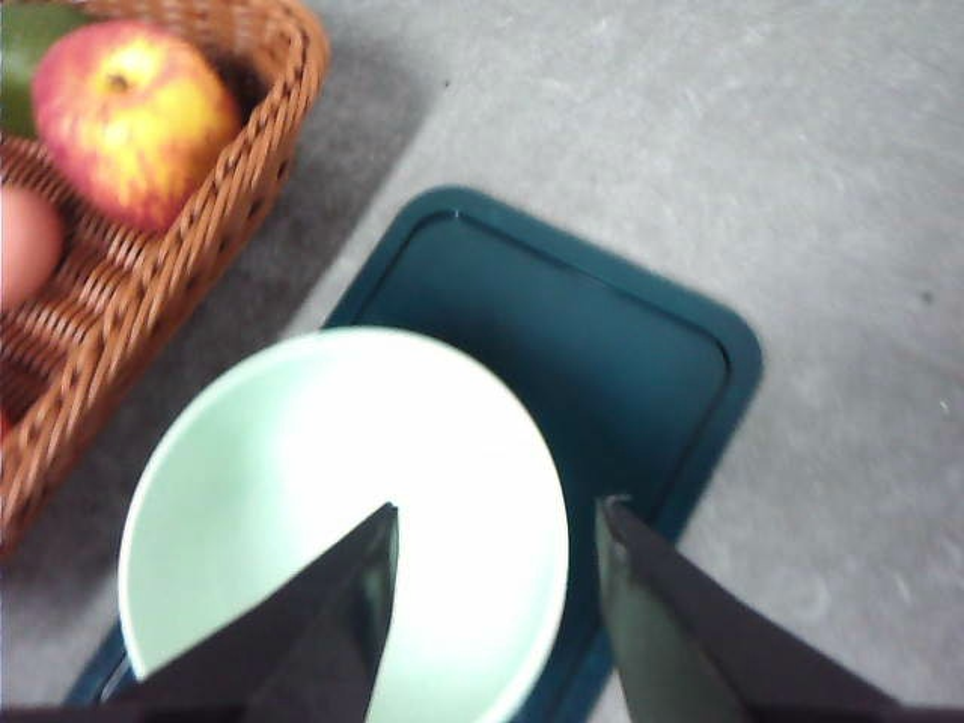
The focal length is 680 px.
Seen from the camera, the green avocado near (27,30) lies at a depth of twenty-six centimetres.
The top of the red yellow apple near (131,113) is eight centimetres above the work surface.
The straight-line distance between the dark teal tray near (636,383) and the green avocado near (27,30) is twenty-seven centimetres.
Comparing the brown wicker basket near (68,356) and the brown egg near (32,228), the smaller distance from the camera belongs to the brown wicker basket.
